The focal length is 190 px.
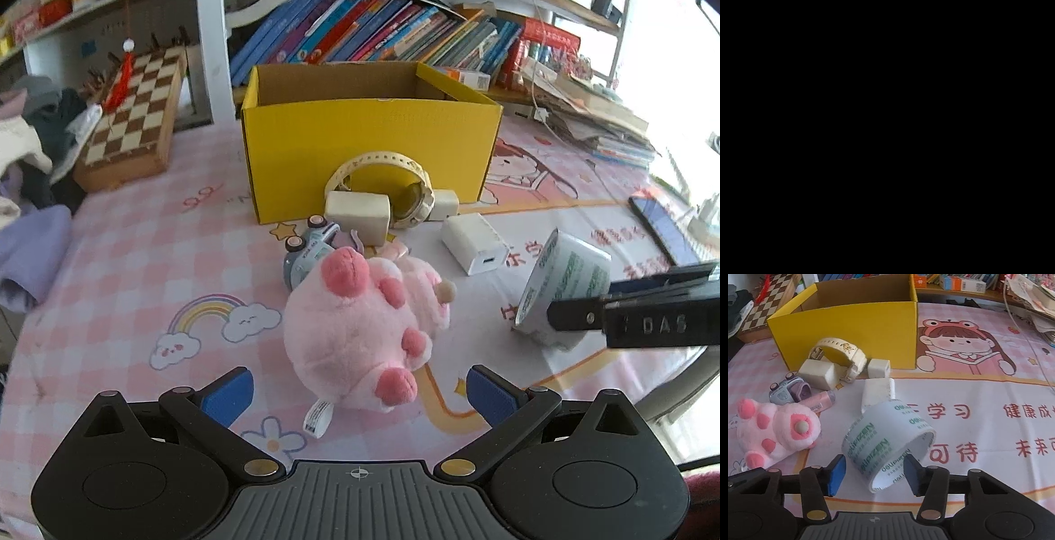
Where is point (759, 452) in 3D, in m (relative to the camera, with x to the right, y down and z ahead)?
(-0.142, 0.049, 0.172)

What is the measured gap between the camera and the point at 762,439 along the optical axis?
17.3 centimetres

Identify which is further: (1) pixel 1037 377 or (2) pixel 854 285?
(2) pixel 854 285

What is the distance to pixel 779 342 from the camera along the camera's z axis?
28.2 cm

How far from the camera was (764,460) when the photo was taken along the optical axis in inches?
6.83

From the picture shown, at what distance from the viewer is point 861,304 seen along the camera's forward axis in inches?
9.10

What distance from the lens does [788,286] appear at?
1.494ft

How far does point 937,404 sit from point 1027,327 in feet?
1.49

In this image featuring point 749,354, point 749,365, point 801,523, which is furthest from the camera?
point 749,354

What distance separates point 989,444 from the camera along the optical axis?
8.82 inches

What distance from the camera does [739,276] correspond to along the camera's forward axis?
0.50m

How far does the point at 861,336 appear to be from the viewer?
27.1 cm

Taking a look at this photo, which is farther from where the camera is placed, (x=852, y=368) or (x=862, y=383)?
(x=862, y=383)

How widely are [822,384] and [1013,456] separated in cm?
29.0

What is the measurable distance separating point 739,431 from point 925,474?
0.20 m

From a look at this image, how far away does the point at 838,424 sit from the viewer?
254 millimetres

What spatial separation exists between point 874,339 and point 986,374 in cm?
19.7

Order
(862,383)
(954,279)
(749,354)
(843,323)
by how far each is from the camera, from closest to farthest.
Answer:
(843,323), (862,383), (749,354), (954,279)

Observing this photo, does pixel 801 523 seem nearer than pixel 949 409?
Yes

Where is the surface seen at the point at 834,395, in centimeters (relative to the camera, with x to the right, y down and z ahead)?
(-8.0, -1.6, 26.7)

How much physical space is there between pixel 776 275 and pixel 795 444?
2.131 feet

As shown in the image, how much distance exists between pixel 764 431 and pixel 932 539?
0.646ft

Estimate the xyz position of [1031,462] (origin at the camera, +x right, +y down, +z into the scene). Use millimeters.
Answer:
(189, 70, 202)
